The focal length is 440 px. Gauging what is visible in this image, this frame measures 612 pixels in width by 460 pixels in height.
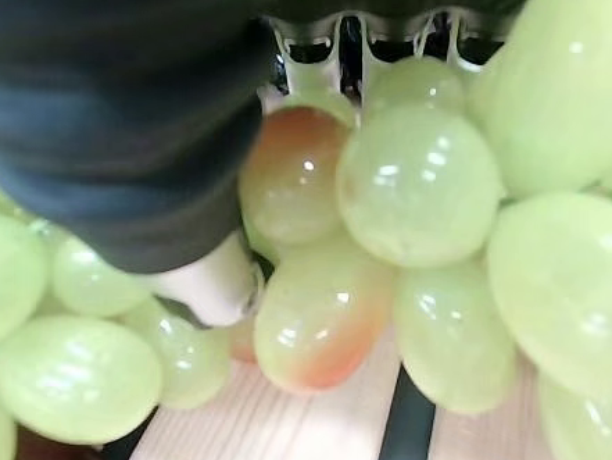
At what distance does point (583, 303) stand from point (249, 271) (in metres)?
0.066

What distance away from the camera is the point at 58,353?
0.100 metres

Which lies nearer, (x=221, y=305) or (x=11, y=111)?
(x=11, y=111)

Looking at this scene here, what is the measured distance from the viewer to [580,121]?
78 mm

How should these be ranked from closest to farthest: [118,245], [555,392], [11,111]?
[11,111] → [118,245] → [555,392]

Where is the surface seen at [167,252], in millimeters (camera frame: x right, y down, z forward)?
(-23, 4, 74)

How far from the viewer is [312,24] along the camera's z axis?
83mm

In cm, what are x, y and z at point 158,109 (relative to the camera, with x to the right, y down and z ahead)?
(-1.6, -1.3, 5.0)

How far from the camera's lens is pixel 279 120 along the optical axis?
0.101m

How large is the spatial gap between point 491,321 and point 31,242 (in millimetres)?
106

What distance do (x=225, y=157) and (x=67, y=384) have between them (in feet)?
0.224

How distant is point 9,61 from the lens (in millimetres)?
44

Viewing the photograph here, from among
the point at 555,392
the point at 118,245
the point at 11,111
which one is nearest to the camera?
the point at 11,111

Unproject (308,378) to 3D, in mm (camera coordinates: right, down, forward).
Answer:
(1, 35, 103)

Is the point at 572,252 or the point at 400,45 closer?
the point at 572,252

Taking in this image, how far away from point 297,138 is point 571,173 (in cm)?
5.6

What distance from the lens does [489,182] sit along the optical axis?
83 millimetres

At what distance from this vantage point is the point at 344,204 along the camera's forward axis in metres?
0.092

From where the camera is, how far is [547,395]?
0.093 meters

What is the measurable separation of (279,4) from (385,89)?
38 mm

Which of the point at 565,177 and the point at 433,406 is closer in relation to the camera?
the point at 565,177

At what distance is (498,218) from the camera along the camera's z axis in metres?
0.085
